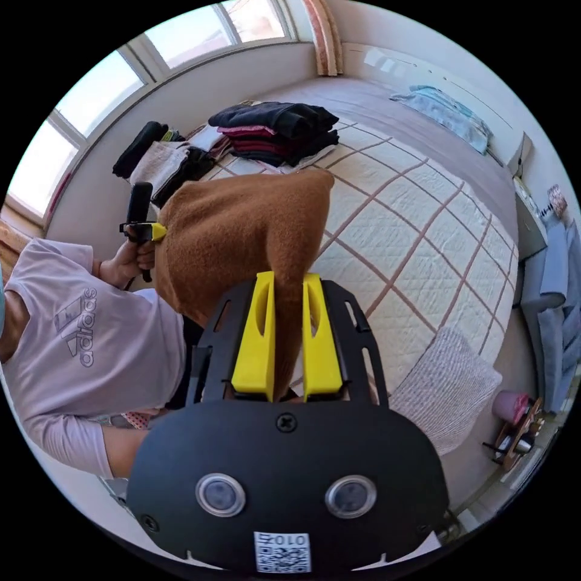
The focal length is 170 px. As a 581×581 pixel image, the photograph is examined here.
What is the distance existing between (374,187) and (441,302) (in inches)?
13.34

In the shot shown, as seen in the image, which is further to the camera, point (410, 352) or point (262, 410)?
point (410, 352)

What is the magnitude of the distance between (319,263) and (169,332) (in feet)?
1.394

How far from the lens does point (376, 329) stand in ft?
1.003

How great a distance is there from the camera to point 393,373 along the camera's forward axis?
0.280 metres

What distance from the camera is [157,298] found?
38.8 centimetres

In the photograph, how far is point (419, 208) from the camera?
0.340 m

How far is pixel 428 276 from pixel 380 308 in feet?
0.481

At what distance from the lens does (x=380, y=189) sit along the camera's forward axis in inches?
14.44

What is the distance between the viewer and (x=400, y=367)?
0.279 m

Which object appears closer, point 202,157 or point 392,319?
point 392,319

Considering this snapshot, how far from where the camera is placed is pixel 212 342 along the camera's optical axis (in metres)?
0.074

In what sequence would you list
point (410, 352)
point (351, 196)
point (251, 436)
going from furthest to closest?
point (351, 196), point (410, 352), point (251, 436)

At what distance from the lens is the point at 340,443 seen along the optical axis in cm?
3.9

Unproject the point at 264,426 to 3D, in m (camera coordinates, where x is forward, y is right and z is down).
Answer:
(0.044, -0.008, 0.041)

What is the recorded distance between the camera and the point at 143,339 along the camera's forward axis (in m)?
0.297

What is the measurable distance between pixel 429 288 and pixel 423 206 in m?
0.242

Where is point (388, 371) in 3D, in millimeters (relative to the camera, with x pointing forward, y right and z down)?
(282, 193, 148)

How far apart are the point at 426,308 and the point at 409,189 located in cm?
33.9

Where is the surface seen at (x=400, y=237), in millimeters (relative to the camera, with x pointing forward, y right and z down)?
(334, 259, -139)

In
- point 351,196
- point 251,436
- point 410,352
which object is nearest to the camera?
point 251,436

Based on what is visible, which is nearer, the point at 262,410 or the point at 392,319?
the point at 262,410

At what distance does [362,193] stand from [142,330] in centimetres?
64.6
